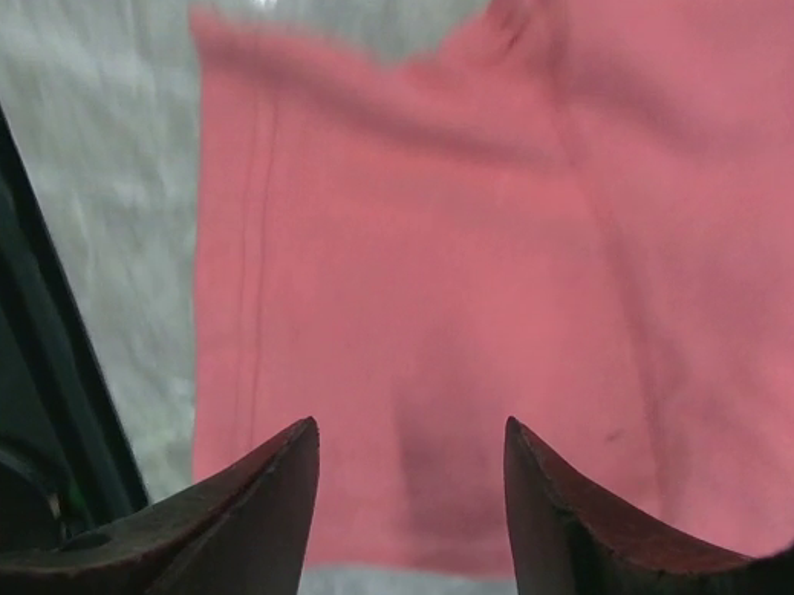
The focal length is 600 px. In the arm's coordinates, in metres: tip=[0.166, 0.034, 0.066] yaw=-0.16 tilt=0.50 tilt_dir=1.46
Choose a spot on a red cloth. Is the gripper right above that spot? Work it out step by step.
Red cloth: pixel (609, 221)
Spot straight below the gripper: (420, 349)
Offset right in the picture ~ 0.059 m
Offset up in the picture ~ 0.043 m
Picture right, in the arm's axes = (cos(yaw), sin(yaw)) = (cos(-0.16), sin(-0.16)) = (0.987, -0.159)
Picture up, in the arm's axes = (-sin(yaw), cos(yaw)) = (0.159, 0.987)
Move = offset right * picture right + offset up * picture up = 0.059 * (0.987, -0.159) + 0.043 * (0.159, 0.987) = (0.065, 0.033) m
Goal = tip + move = (0.166, 0.034) + (0.065, 0.033) = (0.231, 0.067) m
Distance to move = sqrt(0.065**2 + 0.033**2) = 0.073 m
Lined up (within 0.02 m)? 0.073 >= 0.02, so no
